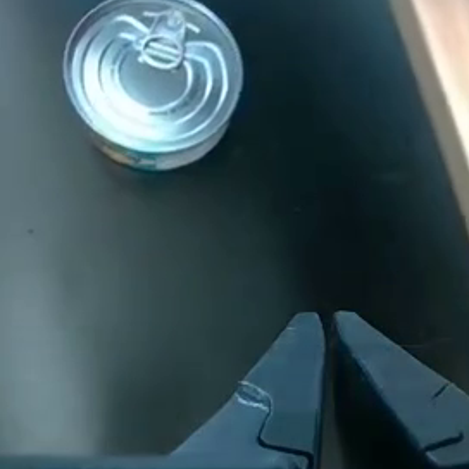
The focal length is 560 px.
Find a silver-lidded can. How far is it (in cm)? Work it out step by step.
Pixel: (154, 75)
Edges: (80, 116), (234, 38)
Apparent span = sqrt((234 - 80)^2 + (116 - 38)^2) = 173 px
Physical span ≈ 8.6 cm
Depth = focal length * physical span / apparent span = 560 * 8.6 / 173 = 27.8 cm
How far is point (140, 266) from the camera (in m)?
0.289
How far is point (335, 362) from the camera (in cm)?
9.3
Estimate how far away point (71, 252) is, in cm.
28.3
